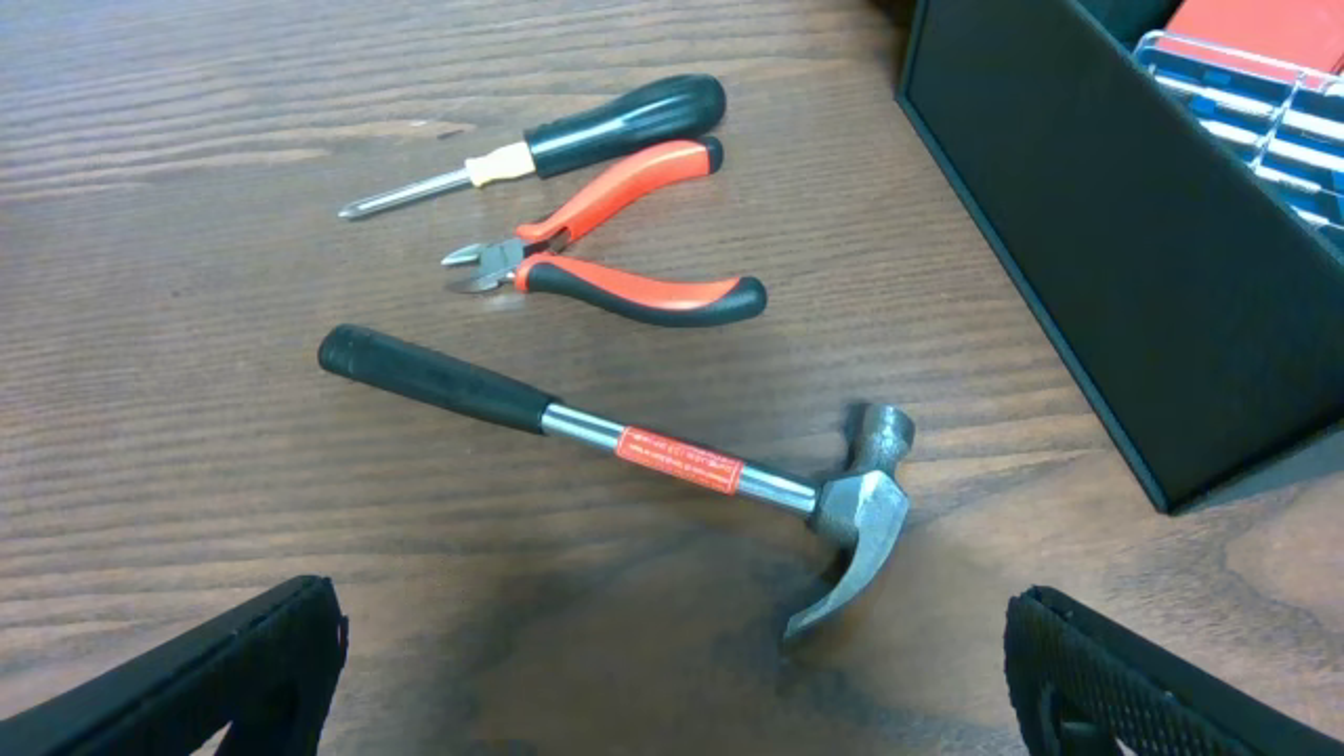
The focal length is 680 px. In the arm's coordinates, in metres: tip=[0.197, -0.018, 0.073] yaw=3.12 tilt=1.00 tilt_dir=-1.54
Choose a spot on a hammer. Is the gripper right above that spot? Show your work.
Hammer: pixel (851, 507)
Spot straight below the gripper: (699, 690)
Gap right in the picture ≈ 0.039 m
Gap up in the picture ≈ 0.042 m
Picture right, in the arm's axes = (cos(yaw), sin(yaw)) = (cos(3.12), sin(3.12)) = (-1.000, 0.022)
Picture up, in the arm's axes = (-sin(yaw), cos(yaw)) = (-0.022, -1.000)
Move = gap right · picture right + gap up · picture up = 0.039 · (-1.000, 0.022) + 0.042 · (-0.022, -1.000) = (-0.040, -0.041) m
Target = tip + move = (0.197, -0.018) + (-0.040, -0.041) = (0.157, -0.059) m
Distance to move = √((-0.040)² + (-0.041)²) = 0.057 m
Lined up (within 0.02 m)? 0.057 ≥ 0.02, so no
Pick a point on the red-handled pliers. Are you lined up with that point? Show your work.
Red-handled pliers: pixel (519, 261)
Spot straight below the gripper: (699, 690)
Gap right in the picture ≈ -0.059 m
Gap up in the picture ≈ 0.131 m
Picture right, in the arm's axes = (cos(yaw), sin(yaw)) = (cos(3.12), sin(3.12)) = (-1.000, 0.022)
Picture up, in the arm's axes = (-sin(yaw), cos(yaw)) = (-0.022, -1.000)
Move = gap right · picture right + gap up · picture up = -0.059 · (-1.000, 0.022) + 0.131 · (-0.022, -1.000) = (0.056, -0.132) m
Target = tip + move = (0.197, -0.018) + (0.056, -0.132) = (0.253, -0.150) m
Distance to move = √(0.056² + (-0.132)²) = 0.143 m
Lined up (within 0.02 m)? 0.143 ≥ 0.02, so no
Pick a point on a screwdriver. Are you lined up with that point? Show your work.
Screwdriver: pixel (664, 112)
Spot straight below the gripper: (699, 690)
Gap right in the picture ≈ -0.011 m
Gap up in the picture ≈ 0.193 m
Picture right, in the arm's axes = (cos(yaw), sin(yaw)) = (cos(3.12), sin(3.12)) = (-1.000, 0.022)
Picture up, in the arm's axes = (-sin(yaw), cos(yaw)) = (-0.022, -1.000)
Move = gap right · picture right + gap up · picture up = -0.011 · (-1.000, 0.022) + 0.193 · (-0.022, -1.000) = (0.007, -0.193) m
Target = tip + move = (0.197, -0.018) + (0.007, -0.193) = (0.204, -0.211) m
Distance to move = √(0.007² + (-0.193)²) = 0.193 m
Lined up (within 0.02 m)? 0.193 ≥ 0.02, so no
